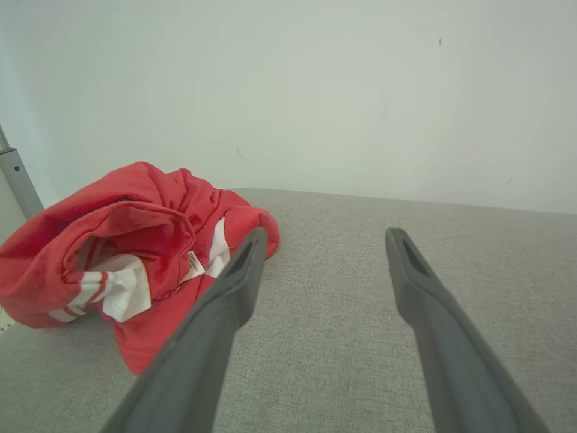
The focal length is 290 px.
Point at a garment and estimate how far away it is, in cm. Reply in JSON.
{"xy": [124, 252], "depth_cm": 21.7}
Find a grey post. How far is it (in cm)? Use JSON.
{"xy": [18, 180], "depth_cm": 65.3}
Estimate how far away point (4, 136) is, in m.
0.644
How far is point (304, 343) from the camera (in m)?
0.230
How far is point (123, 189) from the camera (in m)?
0.209
